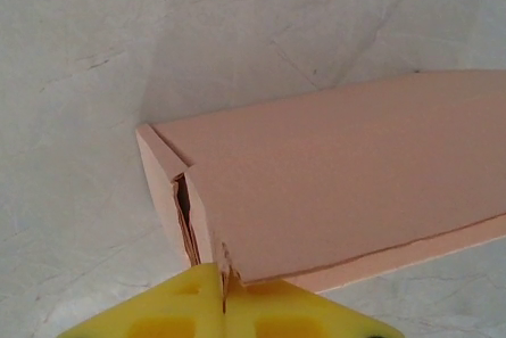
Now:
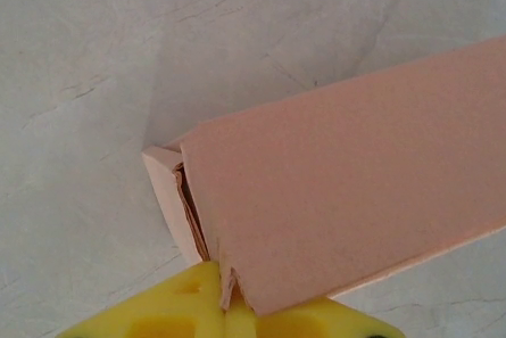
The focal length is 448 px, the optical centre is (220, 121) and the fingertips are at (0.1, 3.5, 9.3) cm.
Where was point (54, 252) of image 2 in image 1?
[61, 207]
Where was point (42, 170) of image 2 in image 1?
[55, 132]
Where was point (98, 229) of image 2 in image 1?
[103, 190]
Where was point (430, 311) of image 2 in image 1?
[392, 284]
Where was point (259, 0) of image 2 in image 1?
out of view
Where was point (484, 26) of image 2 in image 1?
[478, 31]
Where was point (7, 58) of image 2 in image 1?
[28, 25]
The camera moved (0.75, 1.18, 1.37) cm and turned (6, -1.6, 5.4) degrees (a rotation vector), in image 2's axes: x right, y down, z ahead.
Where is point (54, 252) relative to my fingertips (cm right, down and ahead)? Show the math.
Same point in image 1: (61, 207)
Lens distortion: small
Corrected for the turn = (61, 207) rotated by (-6, 1.6, -5.4) degrees = (82, 270)
Parallax in x = 82 - 54 = 28 px
Pixels from centre = 82 - 220 = -138 px
Depth = (focal length * move right - pixels from centre * move ahead) / parallax = (448 * 0.75 - (-138) * 1.37) / 28 = (336 - (-189.06)) / 28 = 525.06 / 28 = 18.8 cm
Right of the camera = (x - centre x) * depth / focal length = (54 - 220) * 18.8 / 448 = -7.0 cm
Down from the camera = (y - centre y) * depth / focal length = (252 - 121) * 18.8 / 448 = 5.5 cm
Offset = (right, down, depth) - fingertips = (-7.0, 5.5, 18.8) - (0.1, 3.5, 9.3) = (-7.1, 2.0, 9.5) cm
Between the fingers? no
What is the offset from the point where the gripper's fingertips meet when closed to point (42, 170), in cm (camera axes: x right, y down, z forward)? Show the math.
Same point in image 1: (55, 132)
Lens distortion: small
Corrected for the turn = (55, 132) rotated by (-6, 1.6, -5.4) degrees = (71, 194)
Parallax in x = 71 - 42 = 29 px
Pixels from centre = 71 - 220 = -149 px
Depth = (focal length * move right - pixels from centre * move ahead) / parallax = (448 * 0.75 - (-149) * 1.37) / 29 = (336 - (-204.13)) / 29 = 540.13 / 29 = 18.6 cm
Right of the camera = (x - centre x) * depth / focal length = (42 - 220) * 18.6 / 448 = -7.4 cm
Down from the camera = (y - centre y) * depth / focal length = (170 - 121) * 18.6 / 448 = 2.0 cm
Offset = (right, down, depth) - fingertips = (-7.4, 2.0, 18.6) - (0.1, 3.5, 9.3) = (-7.5, -1.5, 9.3) cm
Between the fingers? no
